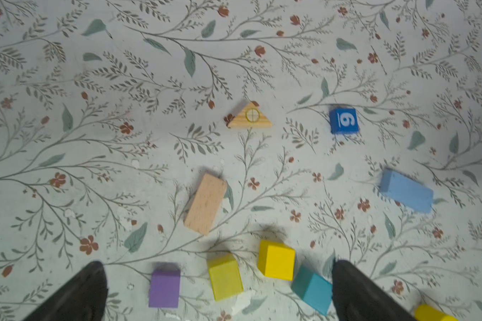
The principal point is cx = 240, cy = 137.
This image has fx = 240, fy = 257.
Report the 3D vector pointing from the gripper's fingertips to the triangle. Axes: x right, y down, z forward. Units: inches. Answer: (1.4, -2.9, 8.1)
